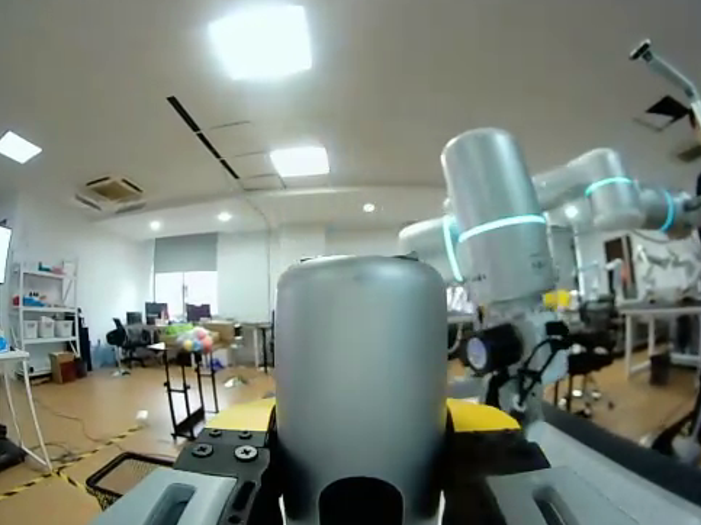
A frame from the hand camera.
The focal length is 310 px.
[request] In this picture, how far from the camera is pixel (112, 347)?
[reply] 403.9 cm.
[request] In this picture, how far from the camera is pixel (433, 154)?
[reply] 330.4 cm.
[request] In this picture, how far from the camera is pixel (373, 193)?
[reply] 433.3 cm.
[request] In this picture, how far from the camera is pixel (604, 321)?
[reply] 218.4 cm.
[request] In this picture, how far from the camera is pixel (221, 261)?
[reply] 499.6 cm.
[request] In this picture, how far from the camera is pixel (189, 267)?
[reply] 496.9 cm.
